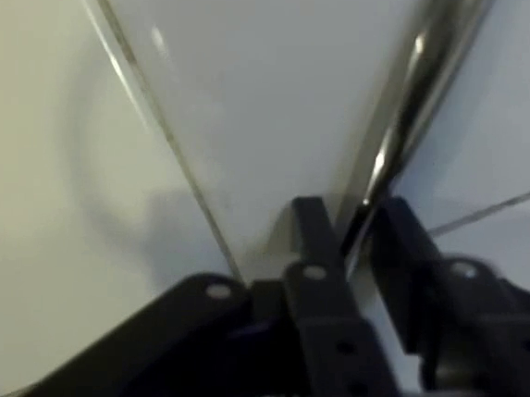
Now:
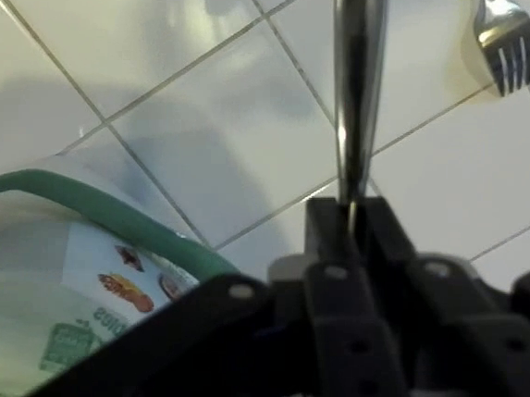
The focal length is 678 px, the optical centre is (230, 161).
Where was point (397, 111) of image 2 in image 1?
out of view
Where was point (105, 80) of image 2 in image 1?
out of view
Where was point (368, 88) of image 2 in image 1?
moved
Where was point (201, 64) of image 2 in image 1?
hidden
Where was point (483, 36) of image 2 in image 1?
out of view
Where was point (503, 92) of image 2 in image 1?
out of view
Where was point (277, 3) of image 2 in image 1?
hidden
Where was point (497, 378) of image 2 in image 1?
on the gripper
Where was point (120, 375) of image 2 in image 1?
on the gripper
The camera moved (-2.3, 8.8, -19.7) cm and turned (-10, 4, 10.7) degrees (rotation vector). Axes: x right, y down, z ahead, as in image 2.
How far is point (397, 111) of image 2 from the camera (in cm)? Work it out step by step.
Same point in image 1: out of view, so can't triangulate
Depth ≈ 41.8 cm
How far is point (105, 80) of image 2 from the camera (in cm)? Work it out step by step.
Same point in image 1: out of view, so can't triangulate
Depth ≈ 39.4 cm
